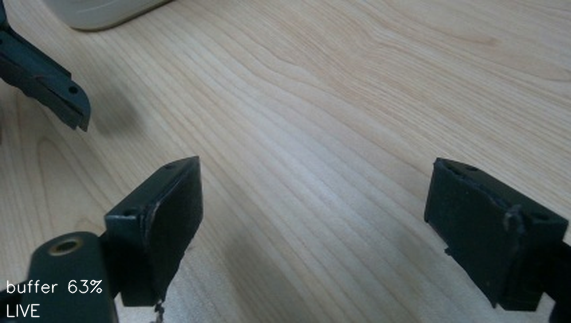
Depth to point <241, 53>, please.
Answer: ~17.6 cm
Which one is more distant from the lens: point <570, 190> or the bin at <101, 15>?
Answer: The bin at <101, 15>
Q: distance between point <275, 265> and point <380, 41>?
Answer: ~14.2 cm
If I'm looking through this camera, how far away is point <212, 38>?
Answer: ~18.6 cm
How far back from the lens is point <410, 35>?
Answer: ~17.5 cm
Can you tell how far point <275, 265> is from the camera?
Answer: ~10.8 cm
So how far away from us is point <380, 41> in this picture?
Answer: ~17.4 cm
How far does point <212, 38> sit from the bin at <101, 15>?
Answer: ~7.6 cm
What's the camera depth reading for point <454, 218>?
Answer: ~8.0 cm
